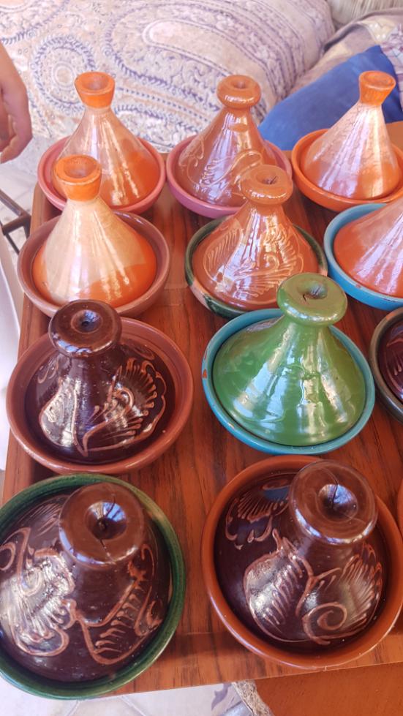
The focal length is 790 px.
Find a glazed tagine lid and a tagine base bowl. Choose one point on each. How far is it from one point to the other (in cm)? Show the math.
Glazed tagine lid: pixel (303, 557), depth ≈ 35.3 cm
Tagine base bowl: pixel (141, 453), depth ≈ 41.8 cm
Gap across the image ≈ 8.7 cm
Depth gap = 41.8 − 35.3 = 6.5 cm
Straight-line distance = √(gap across the image² + depth gap²) = √(8.7² + 6.5²) = 10.9 cm
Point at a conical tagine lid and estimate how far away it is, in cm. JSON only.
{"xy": [293, 368], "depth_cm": 42.3}
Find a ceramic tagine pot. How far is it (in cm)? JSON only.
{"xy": [98, 391], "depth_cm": 40.8}
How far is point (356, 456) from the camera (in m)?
0.46
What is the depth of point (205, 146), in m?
0.54
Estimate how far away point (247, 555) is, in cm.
37.7
